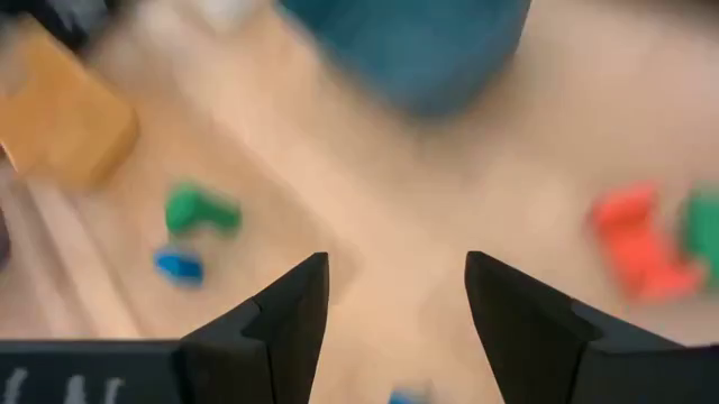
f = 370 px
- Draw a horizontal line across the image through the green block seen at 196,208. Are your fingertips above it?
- No.
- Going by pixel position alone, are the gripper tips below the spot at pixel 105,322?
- No.
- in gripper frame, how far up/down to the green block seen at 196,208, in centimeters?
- It's 5.2 cm down.
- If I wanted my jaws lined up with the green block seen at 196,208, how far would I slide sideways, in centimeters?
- Close to 14.7 cm left.
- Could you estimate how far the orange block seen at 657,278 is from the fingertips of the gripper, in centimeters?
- Looks like 17.5 cm.
